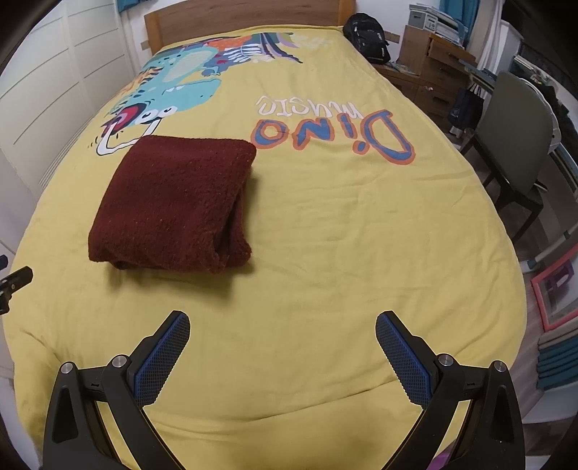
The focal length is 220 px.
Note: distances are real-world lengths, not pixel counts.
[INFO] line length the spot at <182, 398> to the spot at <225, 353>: 3.5in.
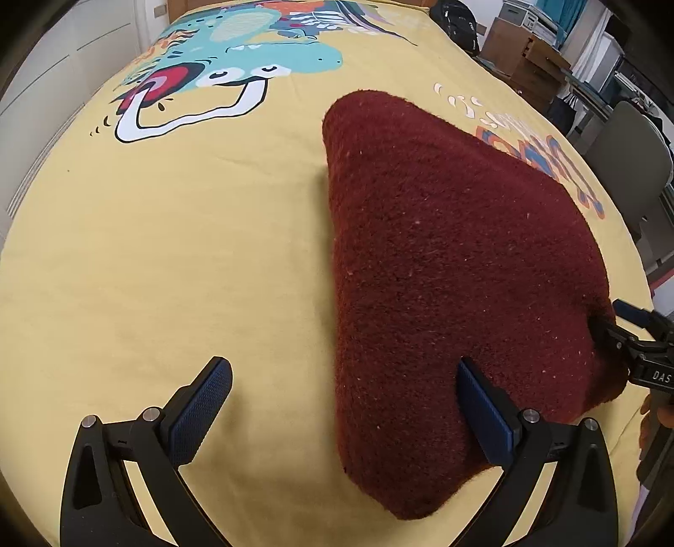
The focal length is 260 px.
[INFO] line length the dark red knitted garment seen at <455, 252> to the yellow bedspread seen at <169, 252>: 7.4in.
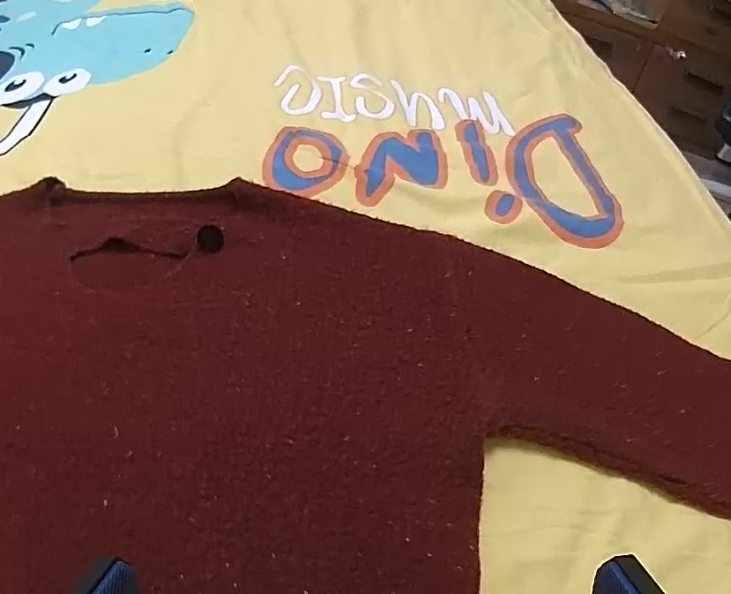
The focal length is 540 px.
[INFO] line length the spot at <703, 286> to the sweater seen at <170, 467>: 19.7in.
